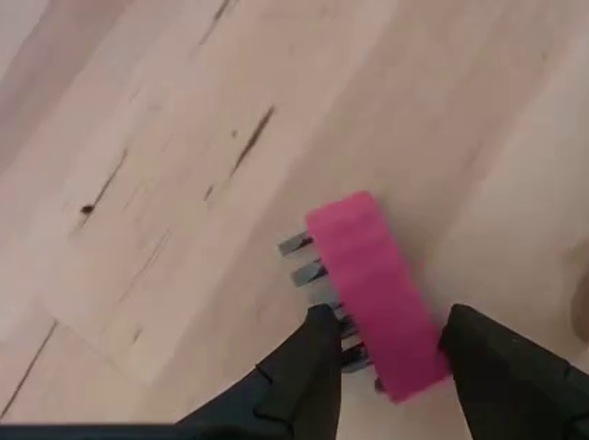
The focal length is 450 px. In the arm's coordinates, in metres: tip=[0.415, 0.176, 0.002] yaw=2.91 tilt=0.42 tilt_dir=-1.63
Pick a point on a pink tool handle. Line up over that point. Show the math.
Pink tool handle: pixel (370, 278)
Where the gripper would land: (397, 334)
Gap right in the image ≈ -0.006 m
Gap up in the image ≈ 0.013 m
Image right, in the arm's axes = (cos(yaw), sin(yaw)) = (cos(2.91), sin(2.91)) = (-0.973, 0.230)
Image up, in the arm's axes = (-sin(yaw), cos(yaw)) = (-0.230, -0.973)
Move = gap right × image right + gap up × image up = -0.006 × (-0.973, 0.230) + 0.013 × (-0.230, -0.973) = (0.003, -0.014) m
New position = tip + move = (0.415, 0.176) + (0.003, -0.014) = (0.418, 0.162) m
Distance to move = √(0.003² + (-0.014)²) = 0.014 m
Lined up before the move (within 0.02 m)? 0.014 < 0.02, so yes
